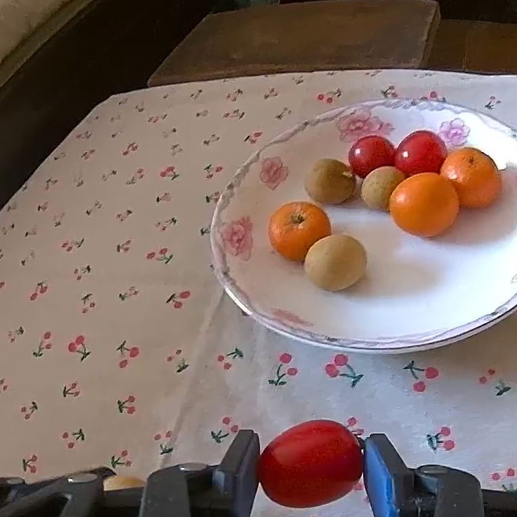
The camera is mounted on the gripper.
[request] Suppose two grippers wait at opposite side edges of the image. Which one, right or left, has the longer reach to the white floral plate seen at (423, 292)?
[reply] left
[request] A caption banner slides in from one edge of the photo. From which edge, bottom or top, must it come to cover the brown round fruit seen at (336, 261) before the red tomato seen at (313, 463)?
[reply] top
